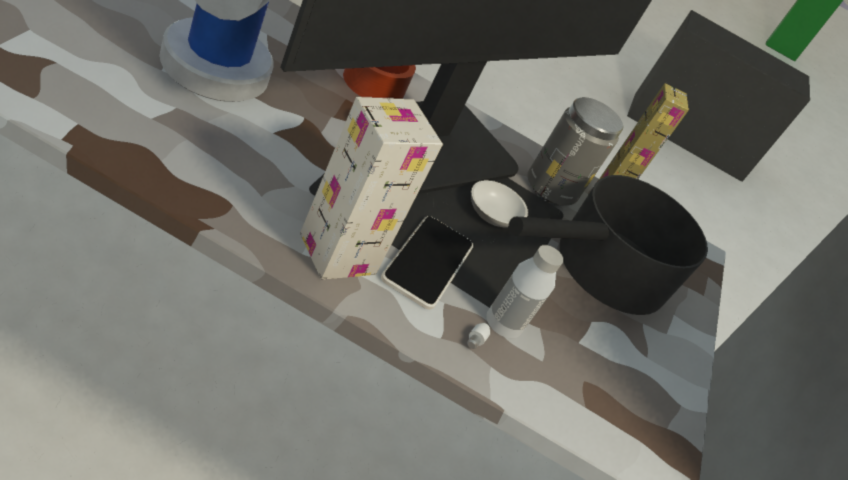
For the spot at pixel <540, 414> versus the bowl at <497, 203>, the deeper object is the bowl at <497, 203>.
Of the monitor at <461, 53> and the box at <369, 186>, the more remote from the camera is the monitor.
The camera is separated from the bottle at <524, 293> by 94.5 centimeters.
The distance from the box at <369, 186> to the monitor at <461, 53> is 30.8 centimeters.
